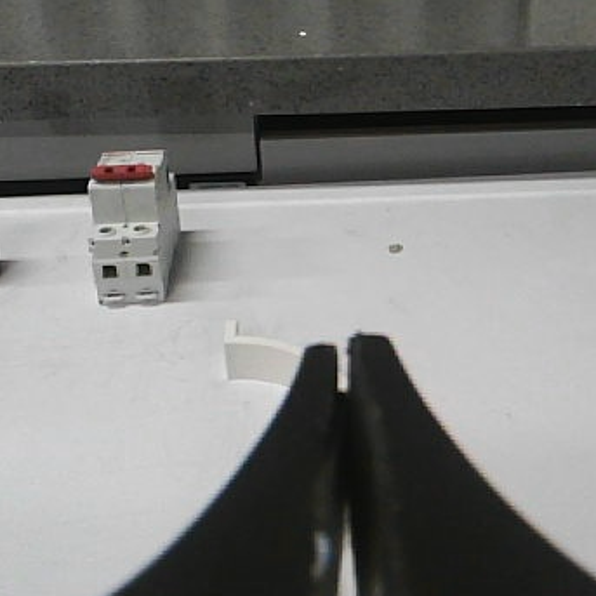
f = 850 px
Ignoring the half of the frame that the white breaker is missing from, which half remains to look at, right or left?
Left
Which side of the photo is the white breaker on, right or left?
Left
